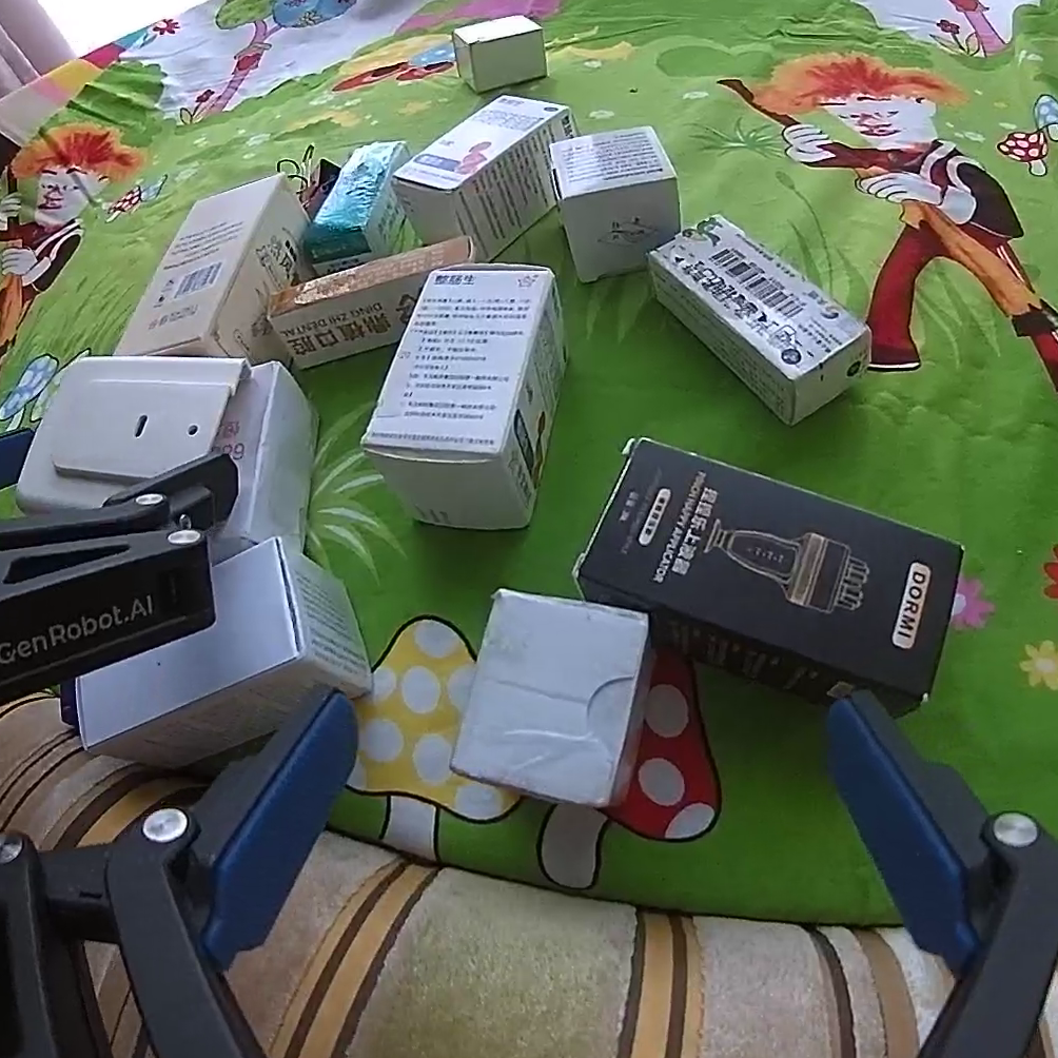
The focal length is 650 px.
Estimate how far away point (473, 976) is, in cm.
11.2
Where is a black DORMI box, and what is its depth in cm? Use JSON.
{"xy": [771, 571], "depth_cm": 13.5}
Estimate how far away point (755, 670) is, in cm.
14.9
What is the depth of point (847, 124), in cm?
27.1
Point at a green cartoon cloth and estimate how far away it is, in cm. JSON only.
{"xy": [1055, 332], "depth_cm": 19.8}
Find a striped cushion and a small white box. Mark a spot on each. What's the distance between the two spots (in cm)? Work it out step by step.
Striped cushion: at (532, 995), depth ~ 10.9 cm
Small white box: at (552, 701), depth ~ 12.5 cm
Difference across the image ~ 6.5 cm
Depth difference = 12.5 - 10.9 = 1.6 cm
Straight-line distance = sqrt(difference across the image**2 + depth difference**2) = sqrt(6.5**2 + 1.6**2) = 6.7 cm
